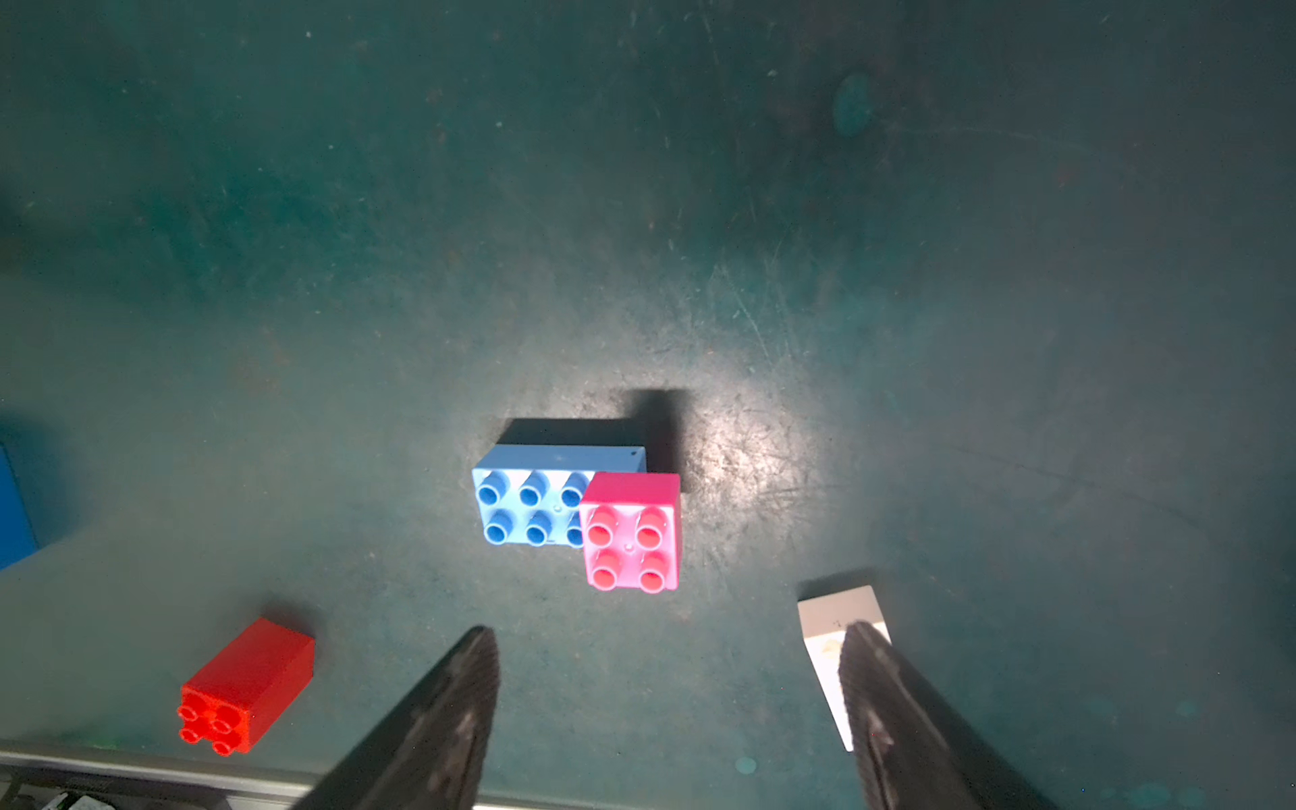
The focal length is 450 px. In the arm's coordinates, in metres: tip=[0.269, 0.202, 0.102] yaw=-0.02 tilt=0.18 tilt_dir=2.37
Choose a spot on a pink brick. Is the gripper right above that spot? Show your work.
Pink brick: at (632, 532)
Spot straight below the gripper: (680, 498)
Error right in the image: about -0.016 m
Error up in the image: about -0.009 m
Image right, in the arm's axes = (cos(yaw), sin(yaw)) = (cos(-0.02), sin(-0.02)) = (1.000, -0.020)
Image up, in the arm's axes = (-sin(yaw), cos(yaw)) = (0.020, 1.000)
Move = error right * image right + error up * image up = -0.016 * (1.000, -0.020) + (-0.009) * (0.020, 1.000) = (-0.016, -0.009) m
Goal = tip + move = (0.269, 0.202) + (-0.016, -0.009) = (0.253, 0.193) m
Length of the move = sqrt((-0.016)^2 + (-0.009)^2) = 0.018 m
Lined up (within 0.02 m)? 0.018 < 0.02, so yes
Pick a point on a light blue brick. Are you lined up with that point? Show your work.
Light blue brick: at (532, 502)
Spot straight below the gripper: (680, 498)
Error right in the image: about -0.057 m
Error up in the image: about -0.011 m
Image right, in the arm's axes = (cos(yaw), sin(yaw)) = (cos(-0.02), sin(-0.02)) = (1.000, -0.020)
Image up, in the arm's axes = (-sin(yaw), cos(yaw)) = (0.020, 1.000)
Move = error right * image right + error up * image up = -0.057 * (1.000, -0.020) + (-0.011) * (0.020, 1.000) = (-0.057, -0.010) m
Goal = tip + move = (0.269, 0.202) + (-0.057, -0.010) = (0.212, 0.192) m
Length of the move = sqrt((-0.057)^2 + (-0.010)^2) = 0.058 m
Lined up (within 0.02 m)? 0.058 >= 0.02, so no
